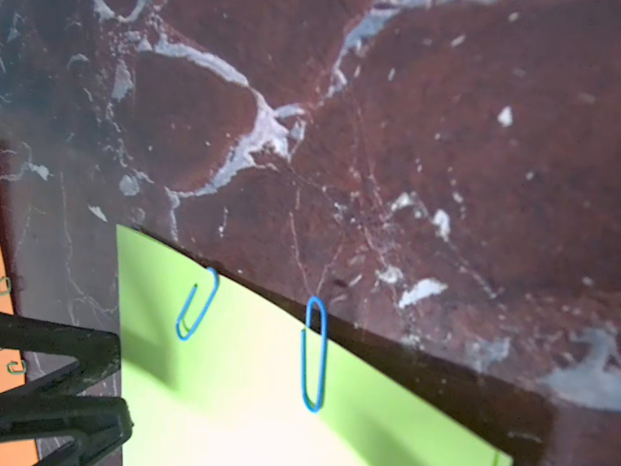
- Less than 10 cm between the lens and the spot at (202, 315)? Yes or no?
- no
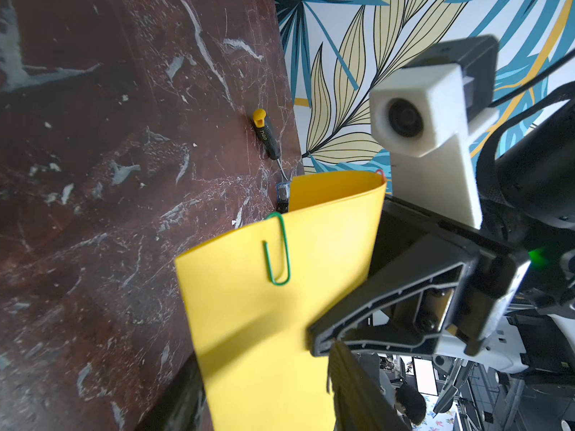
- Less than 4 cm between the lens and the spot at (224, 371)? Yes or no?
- no
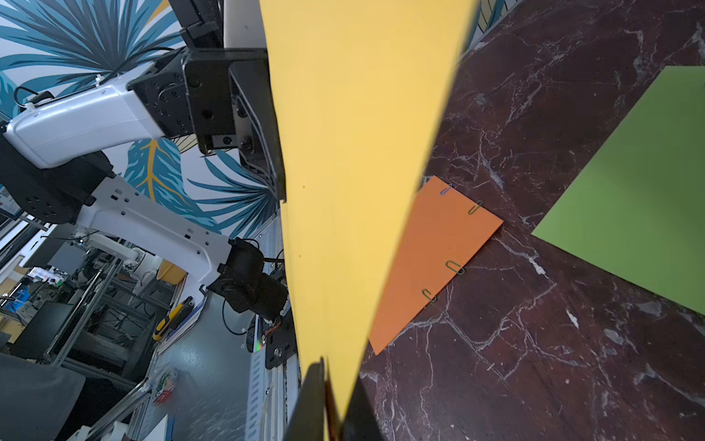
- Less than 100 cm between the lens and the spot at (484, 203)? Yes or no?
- yes
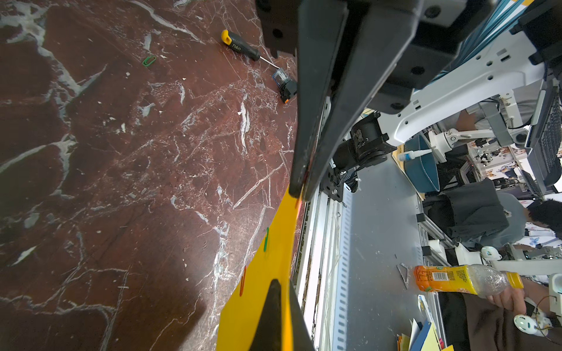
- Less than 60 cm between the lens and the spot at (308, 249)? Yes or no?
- yes
